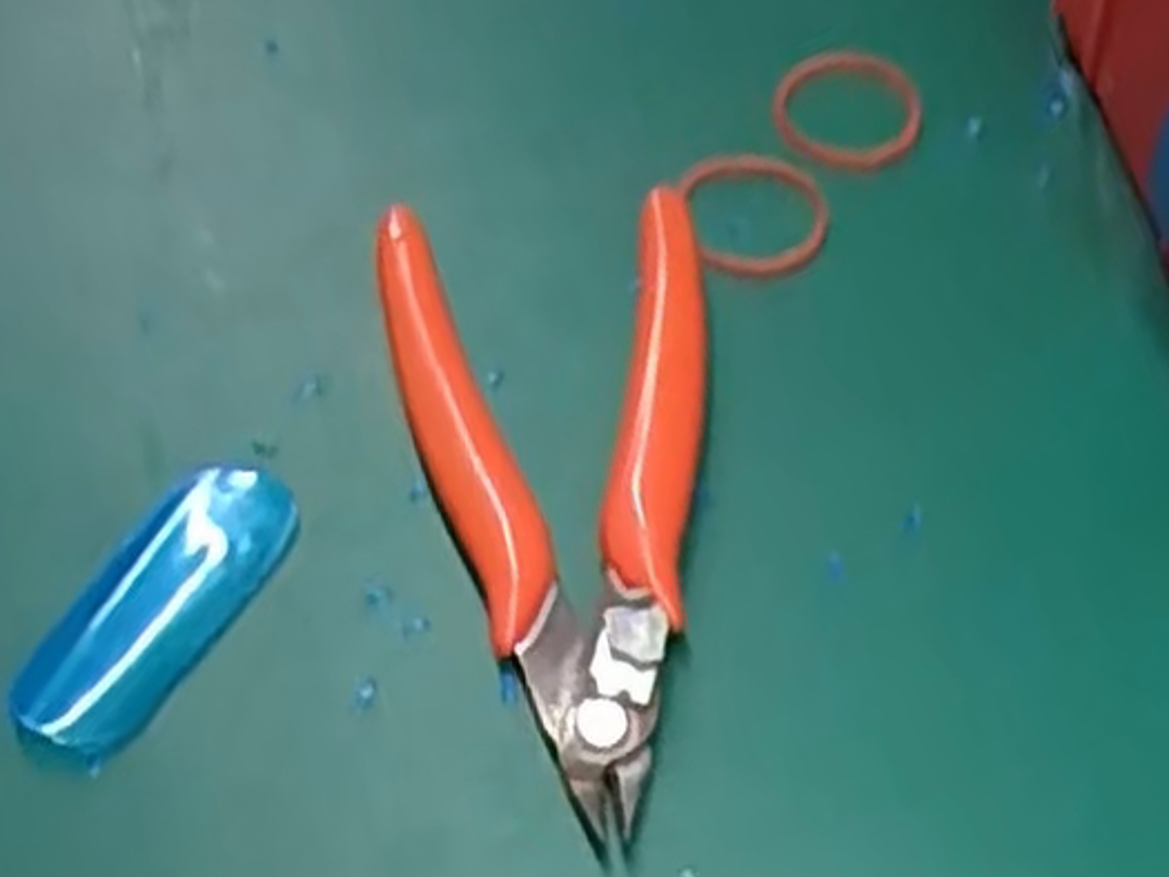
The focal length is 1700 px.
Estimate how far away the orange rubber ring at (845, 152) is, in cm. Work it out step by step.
Opposite edges: (771, 110), (922, 110)
Real span ≈ 3.0 cm
Apparent span = 922 - 771 = 151 px
Distance from the camera = focal length · real span / apparent span = 1700 · 3.0 / 151 = 33.8 cm
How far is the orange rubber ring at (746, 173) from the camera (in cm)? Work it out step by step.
Opposite edges: (684, 195), (823, 195)
Real span ≈ 2.6 cm
Apparent span = 823 - 684 = 139 px
Distance from the camera = focal length · real span / apparent span = 1700 · 2.6 / 139 = 31.8 cm
